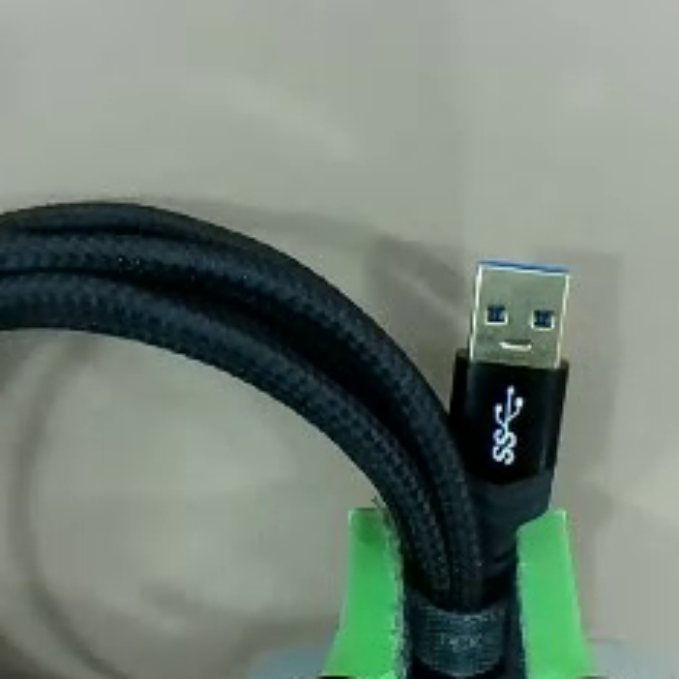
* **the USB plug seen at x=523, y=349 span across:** 1.4 centimetres.
